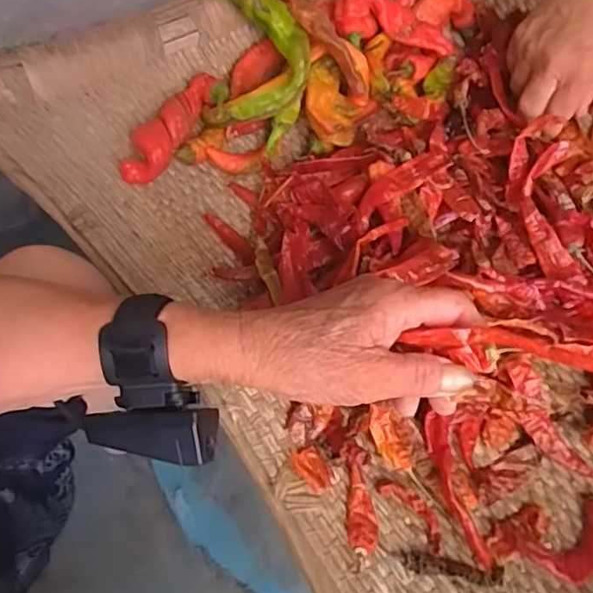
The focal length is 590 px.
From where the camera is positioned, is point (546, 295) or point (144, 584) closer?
point (546, 295)

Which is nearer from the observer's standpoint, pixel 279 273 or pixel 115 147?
pixel 279 273

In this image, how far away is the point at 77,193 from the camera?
1.433 feet

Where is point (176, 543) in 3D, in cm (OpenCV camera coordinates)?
(-14.7, 29.7, 73.5)

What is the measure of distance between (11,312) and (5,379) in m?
0.036

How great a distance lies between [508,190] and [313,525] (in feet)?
0.955

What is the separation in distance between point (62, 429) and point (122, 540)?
15.19 inches

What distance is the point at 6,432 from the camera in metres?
0.365

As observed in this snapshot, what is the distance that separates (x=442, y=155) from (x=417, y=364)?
0.758 feet

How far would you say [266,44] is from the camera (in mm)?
493

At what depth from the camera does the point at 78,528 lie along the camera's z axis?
715 mm

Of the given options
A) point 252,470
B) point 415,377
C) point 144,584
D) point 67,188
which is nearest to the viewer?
point 415,377

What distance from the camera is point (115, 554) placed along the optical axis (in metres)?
0.716

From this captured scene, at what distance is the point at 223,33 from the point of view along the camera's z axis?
1.568 ft

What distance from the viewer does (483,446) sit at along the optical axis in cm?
41.1

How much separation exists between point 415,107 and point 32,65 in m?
0.312

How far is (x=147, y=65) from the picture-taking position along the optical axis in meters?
0.466

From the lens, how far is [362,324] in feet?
0.952

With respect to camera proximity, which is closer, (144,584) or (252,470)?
(252,470)

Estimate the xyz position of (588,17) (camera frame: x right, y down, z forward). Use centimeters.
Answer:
(22.0, -21.1, 44.2)

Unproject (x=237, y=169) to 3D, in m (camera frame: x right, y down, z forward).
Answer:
(-0.050, -0.107, 0.483)

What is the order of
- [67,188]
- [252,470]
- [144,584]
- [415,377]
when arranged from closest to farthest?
[415,377]
[252,470]
[67,188]
[144,584]

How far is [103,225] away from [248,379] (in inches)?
8.22
